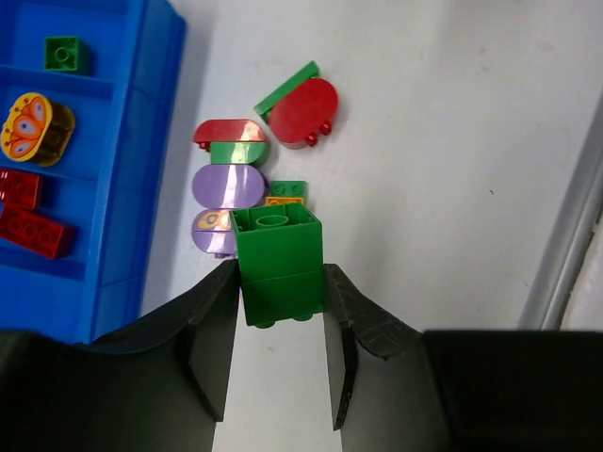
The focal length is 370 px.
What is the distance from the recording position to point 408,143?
1.087 ft

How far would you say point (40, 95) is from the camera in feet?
1.069

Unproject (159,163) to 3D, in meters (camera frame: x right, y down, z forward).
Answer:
(-0.127, -0.062, 0.348)

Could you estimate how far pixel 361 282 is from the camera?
1.110 feet

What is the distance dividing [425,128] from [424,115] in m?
0.012

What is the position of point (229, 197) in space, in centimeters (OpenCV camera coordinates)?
(-5.6, -2.8, 31.7)

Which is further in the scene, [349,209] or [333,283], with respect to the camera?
[349,209]

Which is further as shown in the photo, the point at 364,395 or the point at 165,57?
the point at 165,57

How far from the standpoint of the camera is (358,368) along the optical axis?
68 millimetres

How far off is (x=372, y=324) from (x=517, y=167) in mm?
307

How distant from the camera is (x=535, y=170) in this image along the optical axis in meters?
0.321

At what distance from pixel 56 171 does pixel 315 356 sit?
308 millimetres

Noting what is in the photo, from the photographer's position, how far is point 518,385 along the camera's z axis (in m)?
0.031

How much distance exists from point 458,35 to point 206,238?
285 millimetres

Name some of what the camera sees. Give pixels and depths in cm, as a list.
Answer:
- tabletop (452, 141): 32.7 cm
- blue tray (155, 151): 34.1 cm
- green block (276, 250): 13.5 cm
- small green brick (63, 54): 34.2 cm

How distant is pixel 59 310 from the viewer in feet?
1.193

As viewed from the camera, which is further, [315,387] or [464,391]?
[315,387]

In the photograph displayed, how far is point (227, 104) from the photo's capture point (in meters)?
0.347
